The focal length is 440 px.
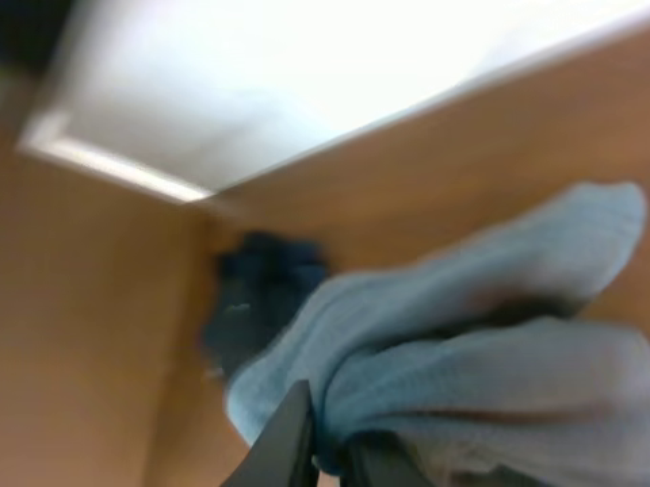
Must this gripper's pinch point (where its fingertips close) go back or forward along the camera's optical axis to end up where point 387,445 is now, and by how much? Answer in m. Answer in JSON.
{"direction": "back", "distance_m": 0.031}

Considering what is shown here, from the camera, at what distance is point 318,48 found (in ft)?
1.75

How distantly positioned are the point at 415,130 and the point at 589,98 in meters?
0.25

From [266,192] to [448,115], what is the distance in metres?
0.47

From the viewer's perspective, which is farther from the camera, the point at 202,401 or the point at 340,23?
the point at 202,401

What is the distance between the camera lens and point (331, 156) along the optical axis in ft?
2.70

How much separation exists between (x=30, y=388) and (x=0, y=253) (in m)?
0.25

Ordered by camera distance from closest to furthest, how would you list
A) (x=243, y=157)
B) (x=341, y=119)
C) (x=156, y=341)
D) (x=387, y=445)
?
(x=387, y=445) → (x=341, y=119) → (x=243, y=157) → (x=156, y=341)

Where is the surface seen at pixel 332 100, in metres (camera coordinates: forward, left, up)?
(0.614, -0.011, 0.200)

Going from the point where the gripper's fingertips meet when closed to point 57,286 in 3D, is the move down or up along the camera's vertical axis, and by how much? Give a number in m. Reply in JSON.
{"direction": "down", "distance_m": 0.047}

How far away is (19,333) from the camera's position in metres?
0.79

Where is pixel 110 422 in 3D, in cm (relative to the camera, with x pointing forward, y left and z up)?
(89.2, 43.7, -36.6)

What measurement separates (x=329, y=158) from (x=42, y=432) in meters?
0.74

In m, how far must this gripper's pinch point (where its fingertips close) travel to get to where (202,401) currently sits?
0.85

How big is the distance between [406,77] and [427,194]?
0.510 ft

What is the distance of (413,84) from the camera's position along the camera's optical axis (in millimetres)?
559

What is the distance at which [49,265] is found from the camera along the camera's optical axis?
82.5 cm

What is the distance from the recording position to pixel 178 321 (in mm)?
1003

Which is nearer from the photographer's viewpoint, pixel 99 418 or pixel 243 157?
pixel 243 157

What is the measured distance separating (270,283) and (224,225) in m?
0.46

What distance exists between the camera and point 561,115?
1.598 feet

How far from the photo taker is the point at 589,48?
450 mm

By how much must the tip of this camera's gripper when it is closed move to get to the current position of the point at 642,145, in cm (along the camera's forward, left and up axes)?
(31.9, -30.3, 12.8)

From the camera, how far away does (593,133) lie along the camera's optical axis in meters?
0.45

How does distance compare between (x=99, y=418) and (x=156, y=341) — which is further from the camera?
(x=156, y=341)

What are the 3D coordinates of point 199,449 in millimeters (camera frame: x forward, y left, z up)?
(812, 231, -383)

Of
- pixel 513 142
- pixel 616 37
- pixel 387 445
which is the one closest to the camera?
pixel 387 445
